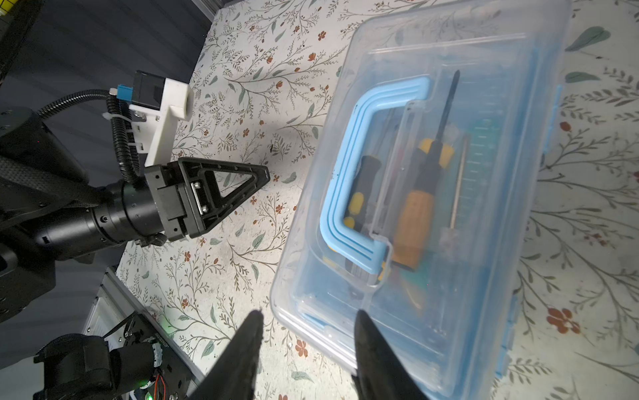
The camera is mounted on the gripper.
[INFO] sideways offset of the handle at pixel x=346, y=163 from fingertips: 3.1 cm right.
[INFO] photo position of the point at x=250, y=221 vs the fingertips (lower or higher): Higher.
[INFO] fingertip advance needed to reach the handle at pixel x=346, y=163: 10.2 cm.
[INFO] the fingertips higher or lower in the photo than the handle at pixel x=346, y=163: Lower.
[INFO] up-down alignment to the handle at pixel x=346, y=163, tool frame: 3.1 cm up.
